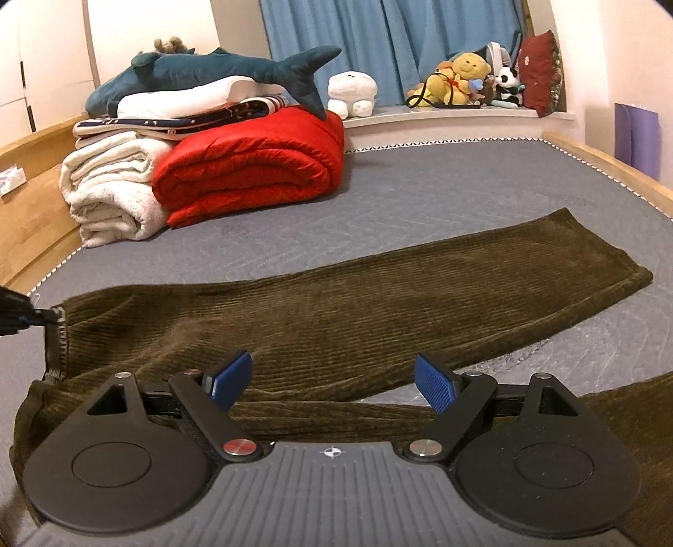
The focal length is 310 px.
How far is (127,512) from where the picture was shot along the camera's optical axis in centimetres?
3.2

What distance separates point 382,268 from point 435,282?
87 millimetres

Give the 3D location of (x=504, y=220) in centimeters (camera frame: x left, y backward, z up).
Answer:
(-32.3, -53.7, 12.3)

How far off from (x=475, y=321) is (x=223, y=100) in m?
0.875

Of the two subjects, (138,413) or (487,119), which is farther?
(487,119)

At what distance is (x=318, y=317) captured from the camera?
0.409 m

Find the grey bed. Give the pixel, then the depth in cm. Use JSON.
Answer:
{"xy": [441, 190], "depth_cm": 71.8}

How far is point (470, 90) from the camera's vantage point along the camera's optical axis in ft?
3.605

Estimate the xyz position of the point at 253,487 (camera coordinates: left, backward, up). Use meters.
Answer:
(0.015, -0.045, -0.036)

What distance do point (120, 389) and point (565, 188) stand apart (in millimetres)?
877

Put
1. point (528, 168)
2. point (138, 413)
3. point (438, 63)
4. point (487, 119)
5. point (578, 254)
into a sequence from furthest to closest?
point (438, 63), point (487, 119), point (528, 168), point (578, 254), point (138, 413)

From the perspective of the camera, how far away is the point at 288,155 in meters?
0.737

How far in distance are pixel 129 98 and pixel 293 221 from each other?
2.760 ft

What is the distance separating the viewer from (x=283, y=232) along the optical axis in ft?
2.287

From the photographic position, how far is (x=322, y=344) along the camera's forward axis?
36.9 cm

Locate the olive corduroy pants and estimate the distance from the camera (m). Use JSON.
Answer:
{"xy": [379, 294], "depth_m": 0.433}

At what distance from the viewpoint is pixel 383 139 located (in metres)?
1.172

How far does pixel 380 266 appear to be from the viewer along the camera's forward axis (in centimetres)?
48.0

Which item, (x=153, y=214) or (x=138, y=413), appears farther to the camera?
(x=153, y=214)
